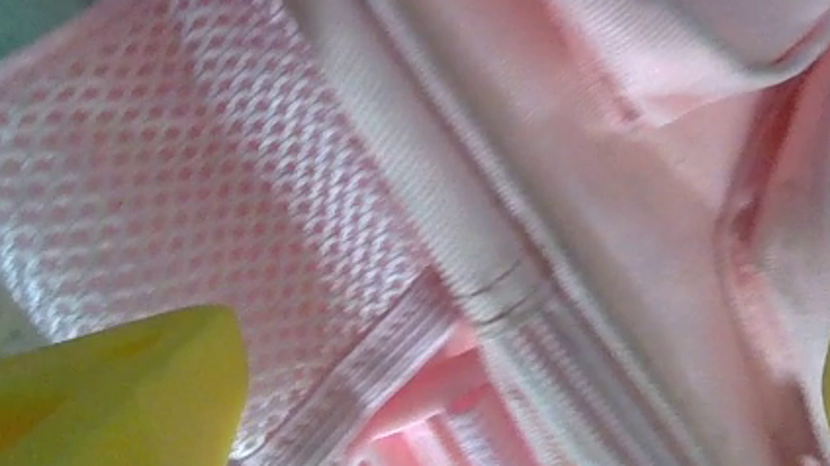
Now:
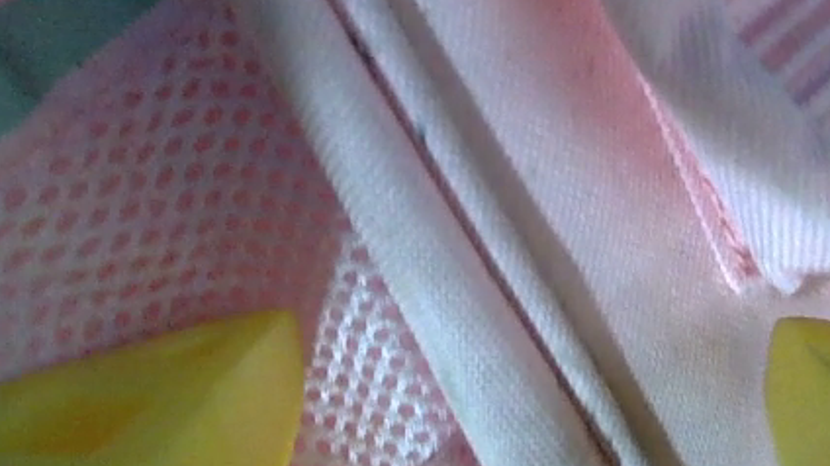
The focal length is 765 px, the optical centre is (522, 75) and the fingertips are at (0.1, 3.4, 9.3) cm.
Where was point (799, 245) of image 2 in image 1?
[648, 68]
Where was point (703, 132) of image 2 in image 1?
out of view
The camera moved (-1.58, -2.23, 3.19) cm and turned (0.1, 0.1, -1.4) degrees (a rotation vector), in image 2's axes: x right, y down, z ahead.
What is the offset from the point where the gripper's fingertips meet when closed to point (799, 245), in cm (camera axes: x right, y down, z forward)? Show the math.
In image 1: (648, 68)
Lens distortion: small
Without the rotation = (648, 68) rotated by (-0.1, -0.1, 1.4) degrees = (647, 72)
Shift in y = 72 - 245 = -173 px
Pixels from centre = 72 - 75 = -3 px
Depth = (focal length * move down - pixels from centre * move ahead) / shift = (765 * (-2.23) - (-3) * 3.19) / (-173) = (-1705.95 - (-9.57)) / (-173) = -1696.38 / (-173) = 9.8 cm
Right of the camera = (x - centre x) * depth / focal length = (799 - 522) * 9.8 / 765 = 3.5 cm
Down from the camera = (y - centre y) * depth / focal length = (245 - 75) * 9.8 / 765 = 2.2 cm
From the fingertips = (right, down, depth) - fingertips = (3.5, 2.2, 9.8) - (0.1, 3.4, 9.3) = (3.4, -1.2, 0.5) cm
Is that point where the fingertips would close? maybe
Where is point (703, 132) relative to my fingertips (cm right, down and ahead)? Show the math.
In image 1: out of view, so can't triangulate
Depth ≈ 8.8 cm
Right of the camera = (x - centre x) * depth / focal length = (703 - 522) * 8.8 / 765 = 2.1 cm
Down from the camera = (y - centre y) * depth / focal length = (132 - 75) * 8.8 / 765 = 0.7 cm
From the fingertips = (right, down, depth) - fingertips = (2.1, 0.7, 8.8) - (0.1, 3.4, 9.3) = (2.0, -2.7, -0.5) cm
Is that point where the fingertips would close? no
